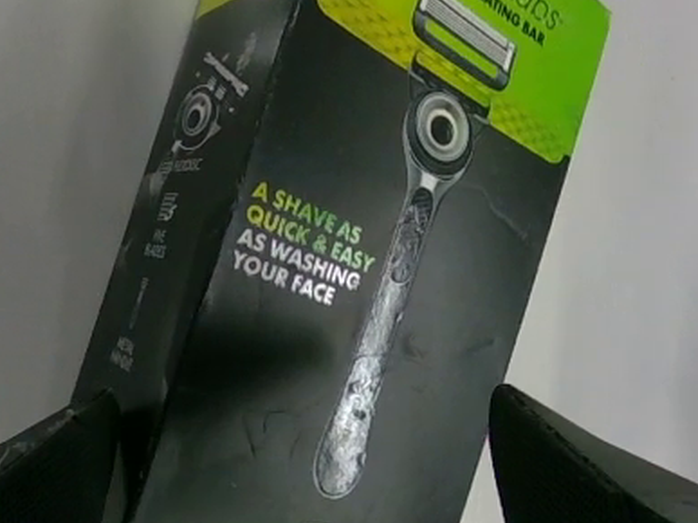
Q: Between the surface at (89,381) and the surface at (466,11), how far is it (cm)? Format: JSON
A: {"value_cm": 12.8}
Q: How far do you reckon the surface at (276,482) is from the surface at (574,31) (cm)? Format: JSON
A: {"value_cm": 14.4}
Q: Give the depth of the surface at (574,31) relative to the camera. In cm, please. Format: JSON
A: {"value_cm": 20.2}
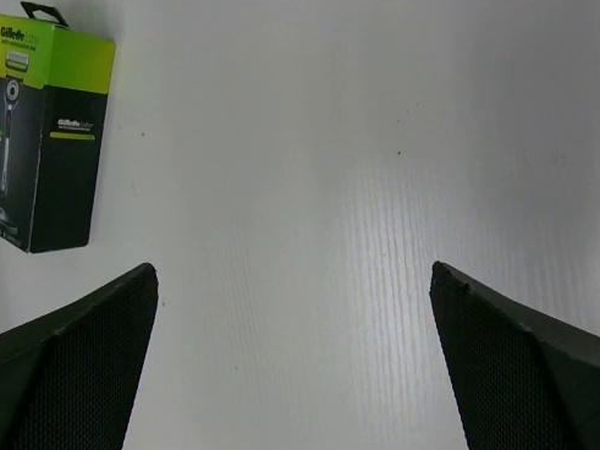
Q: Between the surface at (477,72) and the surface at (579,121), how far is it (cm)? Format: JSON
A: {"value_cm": 5.5}
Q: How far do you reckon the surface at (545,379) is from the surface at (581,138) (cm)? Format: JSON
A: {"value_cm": 18.5}
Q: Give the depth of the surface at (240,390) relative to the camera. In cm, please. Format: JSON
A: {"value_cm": 35.3}
